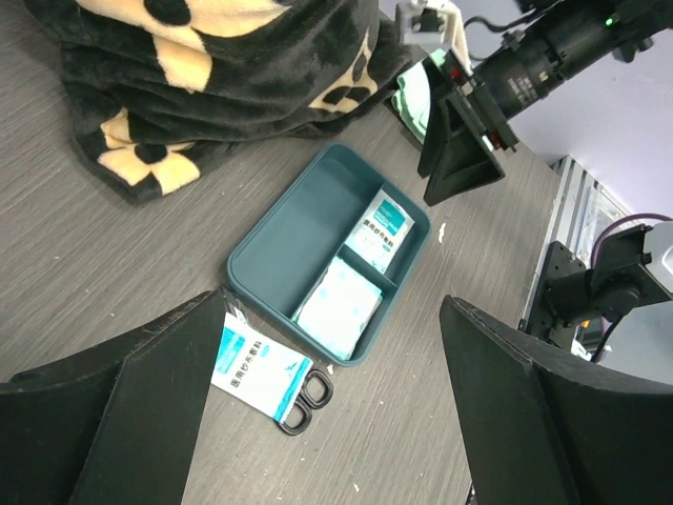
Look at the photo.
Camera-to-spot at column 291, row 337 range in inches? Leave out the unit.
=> 15.4
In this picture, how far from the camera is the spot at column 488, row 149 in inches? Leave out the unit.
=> 14.0
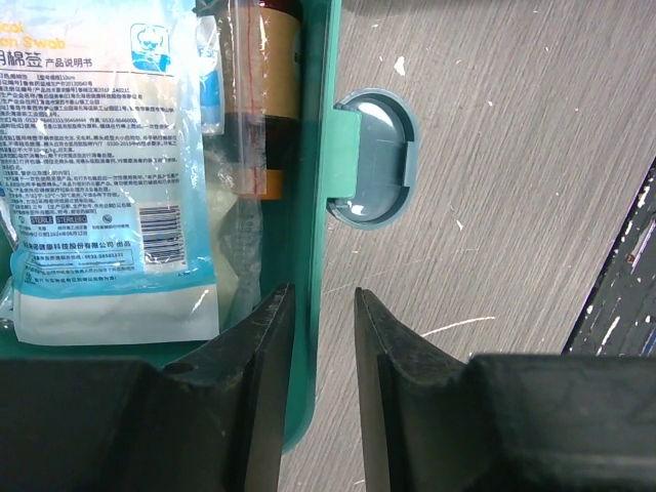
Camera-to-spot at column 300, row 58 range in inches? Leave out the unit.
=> 6.4
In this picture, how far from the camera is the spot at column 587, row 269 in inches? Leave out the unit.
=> 11.2
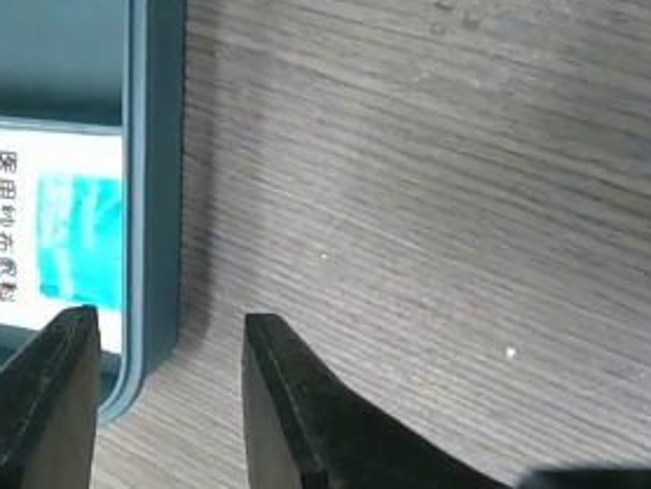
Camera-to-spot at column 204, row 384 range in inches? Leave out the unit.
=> 9.7
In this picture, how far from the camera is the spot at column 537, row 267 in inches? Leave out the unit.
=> 8.3
